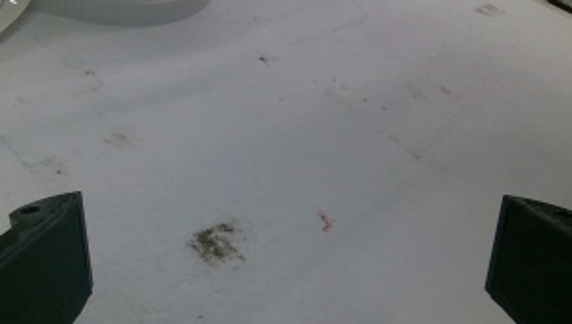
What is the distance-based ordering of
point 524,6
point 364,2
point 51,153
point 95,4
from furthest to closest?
point 524,6 → point 364,2 → point 95,4 → point 51,153

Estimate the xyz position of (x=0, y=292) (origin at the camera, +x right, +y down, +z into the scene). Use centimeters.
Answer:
(-4.2, 1.9, 5.7)

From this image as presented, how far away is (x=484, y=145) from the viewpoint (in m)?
0.296

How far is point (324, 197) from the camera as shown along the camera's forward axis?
213mm

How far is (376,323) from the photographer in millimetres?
170

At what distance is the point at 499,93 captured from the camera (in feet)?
1.195

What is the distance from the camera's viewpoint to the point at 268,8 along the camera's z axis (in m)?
0.350

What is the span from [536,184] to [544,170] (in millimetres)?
22

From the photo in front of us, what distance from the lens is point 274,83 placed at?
27.4 centimetres

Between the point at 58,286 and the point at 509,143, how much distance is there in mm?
308

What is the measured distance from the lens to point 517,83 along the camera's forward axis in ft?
1.273

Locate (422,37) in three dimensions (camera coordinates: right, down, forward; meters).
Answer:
(0.124, -0.113, 0.403)

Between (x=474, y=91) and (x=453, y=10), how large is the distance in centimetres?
17.5

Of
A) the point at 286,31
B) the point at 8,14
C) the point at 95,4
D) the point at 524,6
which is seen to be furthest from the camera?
the point at 524,6

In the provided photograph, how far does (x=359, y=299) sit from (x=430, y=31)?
0.320m

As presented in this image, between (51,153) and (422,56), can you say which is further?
(422,56)

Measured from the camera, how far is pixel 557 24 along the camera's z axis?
0.565 metres

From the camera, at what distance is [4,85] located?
0.201m

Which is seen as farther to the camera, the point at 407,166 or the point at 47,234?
the point at 407,166

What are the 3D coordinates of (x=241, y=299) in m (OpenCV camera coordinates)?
(-0.017, 0.054, 0.159)

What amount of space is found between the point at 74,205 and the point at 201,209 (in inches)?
3.91

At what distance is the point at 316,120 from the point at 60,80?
14.6 centimetres

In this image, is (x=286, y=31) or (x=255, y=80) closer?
(x=255, y=80)
